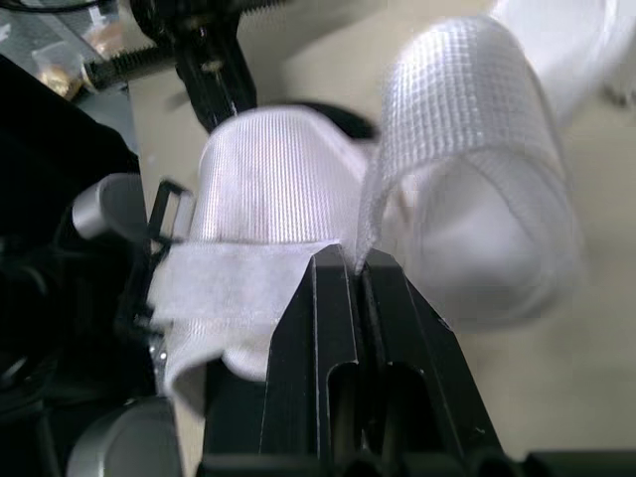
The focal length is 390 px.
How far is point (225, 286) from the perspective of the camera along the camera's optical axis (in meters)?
0.118

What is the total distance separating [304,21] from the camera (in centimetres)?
25.6

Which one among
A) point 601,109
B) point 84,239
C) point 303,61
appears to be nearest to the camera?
point 601,109

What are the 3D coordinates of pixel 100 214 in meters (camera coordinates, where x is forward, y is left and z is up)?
(0.378, 0.213, 0.025)

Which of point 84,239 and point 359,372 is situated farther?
point 84,239

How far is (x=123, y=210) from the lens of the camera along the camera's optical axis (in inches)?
15.81

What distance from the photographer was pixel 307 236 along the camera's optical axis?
125 millimetres

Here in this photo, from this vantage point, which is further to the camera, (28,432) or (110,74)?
(28,432)

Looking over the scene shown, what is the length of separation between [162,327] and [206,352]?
21mm

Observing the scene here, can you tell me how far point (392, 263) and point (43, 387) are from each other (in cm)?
31.7

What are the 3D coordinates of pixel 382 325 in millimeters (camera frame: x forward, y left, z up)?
(65, -11, -15)

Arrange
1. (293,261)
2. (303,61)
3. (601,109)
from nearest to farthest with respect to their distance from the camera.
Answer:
(293,261)
(601,109)
(303,61)

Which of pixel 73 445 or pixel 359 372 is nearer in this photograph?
pixel 359 372

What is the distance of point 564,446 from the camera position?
0.137 metres

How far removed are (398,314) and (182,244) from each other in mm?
84

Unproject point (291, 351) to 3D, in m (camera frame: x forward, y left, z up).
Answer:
(0.063, 0.004, -0.018)

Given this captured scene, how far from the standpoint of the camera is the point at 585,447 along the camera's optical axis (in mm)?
136

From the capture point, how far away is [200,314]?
0.381 feet

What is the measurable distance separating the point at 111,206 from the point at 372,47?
0.988ft

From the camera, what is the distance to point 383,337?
0.208ft

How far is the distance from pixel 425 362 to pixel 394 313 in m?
0.010

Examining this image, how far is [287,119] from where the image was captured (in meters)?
0.151

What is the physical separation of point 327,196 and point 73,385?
0.285 meters
